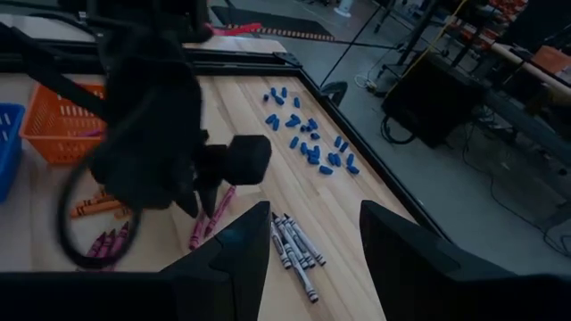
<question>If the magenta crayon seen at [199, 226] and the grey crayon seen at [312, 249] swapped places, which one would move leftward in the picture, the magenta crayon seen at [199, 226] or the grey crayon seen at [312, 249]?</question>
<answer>the grey crayon</answer>
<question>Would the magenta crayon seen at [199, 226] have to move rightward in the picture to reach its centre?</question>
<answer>yes</answer>
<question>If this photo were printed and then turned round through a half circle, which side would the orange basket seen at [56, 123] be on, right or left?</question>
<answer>right</answer>
